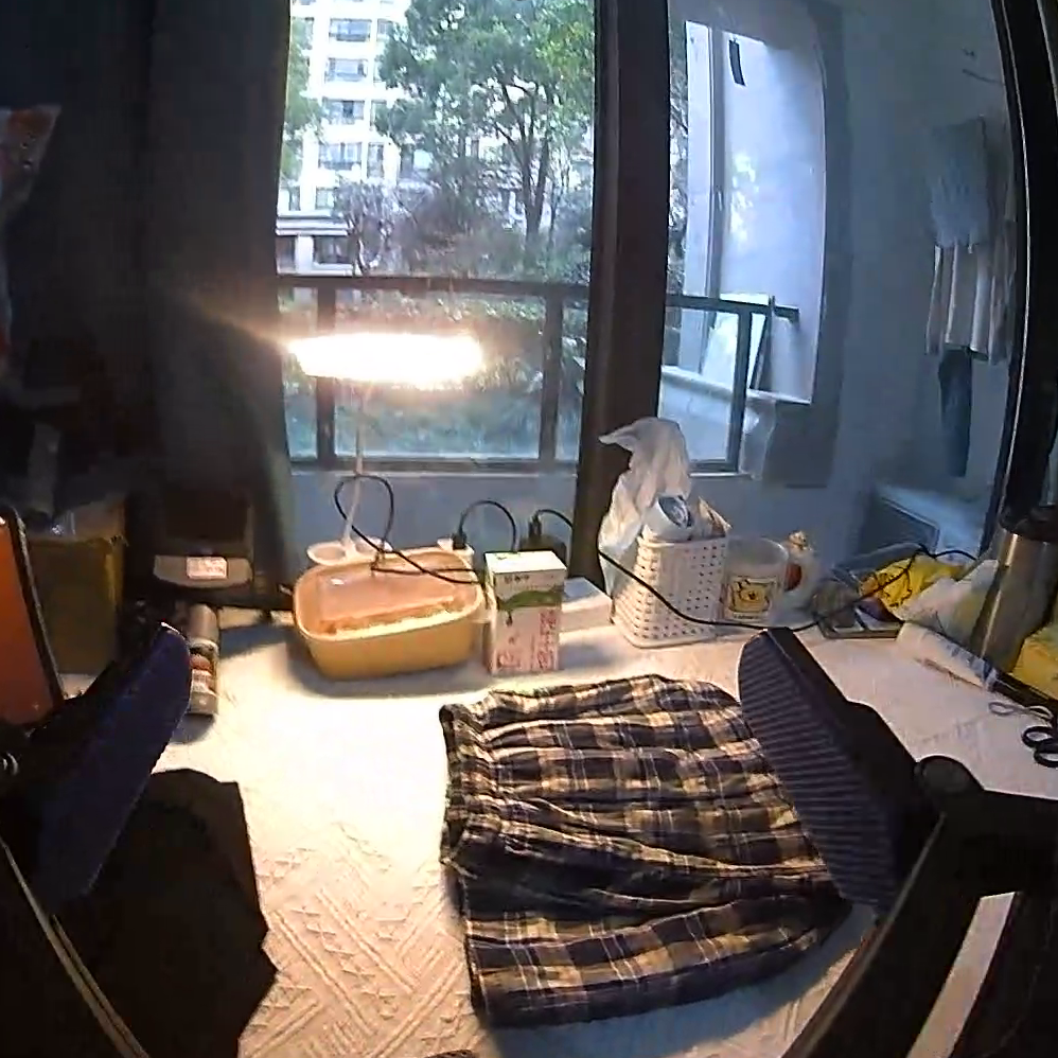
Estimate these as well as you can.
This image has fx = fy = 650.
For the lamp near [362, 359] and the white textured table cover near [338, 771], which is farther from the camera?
The lamp.
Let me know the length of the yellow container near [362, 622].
About 7 in.
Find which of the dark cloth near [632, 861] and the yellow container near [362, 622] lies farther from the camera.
The yellow container.
